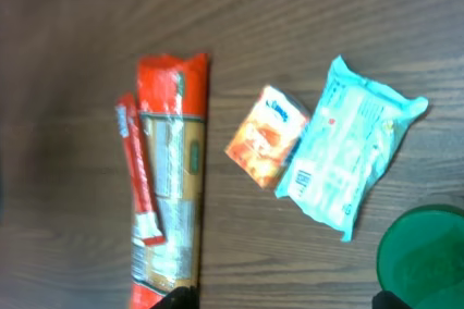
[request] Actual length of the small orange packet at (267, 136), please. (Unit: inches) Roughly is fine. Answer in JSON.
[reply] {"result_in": 3}
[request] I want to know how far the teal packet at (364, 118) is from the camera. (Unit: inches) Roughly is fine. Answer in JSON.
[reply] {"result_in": 10}
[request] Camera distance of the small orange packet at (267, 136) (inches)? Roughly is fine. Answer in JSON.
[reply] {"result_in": 12}
